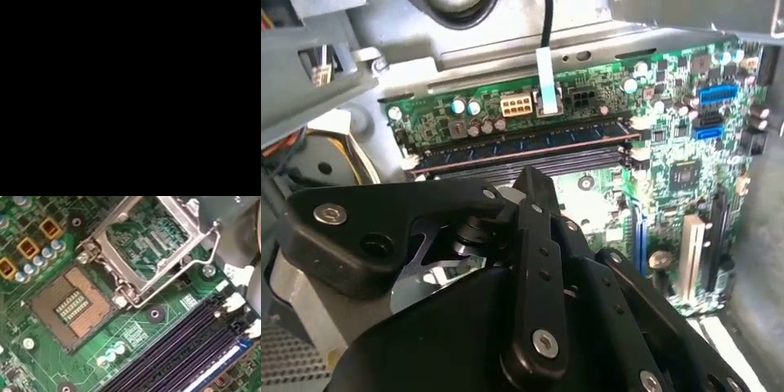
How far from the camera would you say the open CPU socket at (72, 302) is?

Looks like 22.9cm.

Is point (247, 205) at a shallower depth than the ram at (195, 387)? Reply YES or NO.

YES.

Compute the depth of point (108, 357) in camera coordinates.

Around 22.0cm.

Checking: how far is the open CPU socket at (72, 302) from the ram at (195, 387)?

Looks like 9.2cm.

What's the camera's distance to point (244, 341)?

Close to 20.8cm.

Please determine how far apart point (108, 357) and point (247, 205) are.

Roughly 11.6cm in a straight line.

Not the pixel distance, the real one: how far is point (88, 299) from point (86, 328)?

About 1.8cm apart.

